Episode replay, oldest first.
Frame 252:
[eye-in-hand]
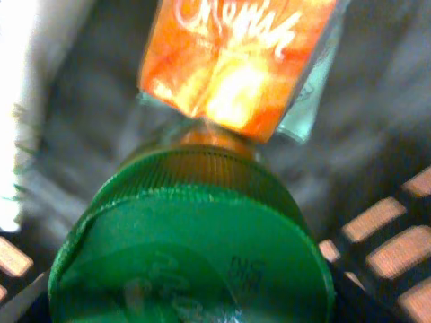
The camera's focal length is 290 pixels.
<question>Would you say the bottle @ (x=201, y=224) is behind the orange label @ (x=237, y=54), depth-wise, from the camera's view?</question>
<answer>no</answer>
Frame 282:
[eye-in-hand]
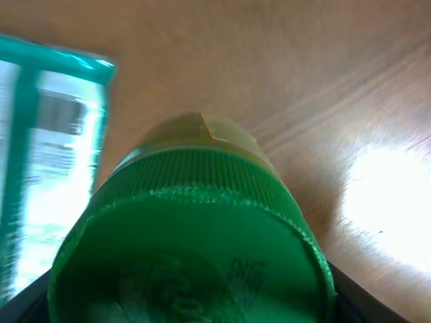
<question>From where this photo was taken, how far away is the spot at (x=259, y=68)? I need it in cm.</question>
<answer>approx. 27.2 cm</answer>
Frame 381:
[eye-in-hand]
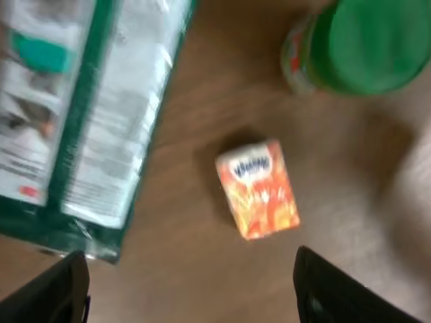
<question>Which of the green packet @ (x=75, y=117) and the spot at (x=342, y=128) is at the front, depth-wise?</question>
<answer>the green packet @ (x=75, y=117)</answer>
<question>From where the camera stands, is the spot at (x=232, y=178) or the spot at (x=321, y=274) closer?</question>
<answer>the spot at (x=321, y=274)</answer>
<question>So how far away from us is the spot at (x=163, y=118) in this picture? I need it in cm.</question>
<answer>approx. 24.9 cm</answer>
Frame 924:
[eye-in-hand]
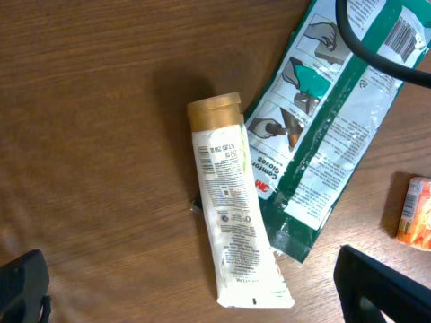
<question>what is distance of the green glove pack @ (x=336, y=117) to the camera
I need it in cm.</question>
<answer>approx. 30.7 cm</answer>
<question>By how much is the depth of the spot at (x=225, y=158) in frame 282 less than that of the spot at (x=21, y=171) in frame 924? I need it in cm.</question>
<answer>17.3 cm</answer>
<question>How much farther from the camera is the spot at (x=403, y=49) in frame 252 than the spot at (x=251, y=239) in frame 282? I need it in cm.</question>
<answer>7.1 cm</answer>
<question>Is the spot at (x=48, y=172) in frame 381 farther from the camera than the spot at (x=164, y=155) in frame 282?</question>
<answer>yes</answer>
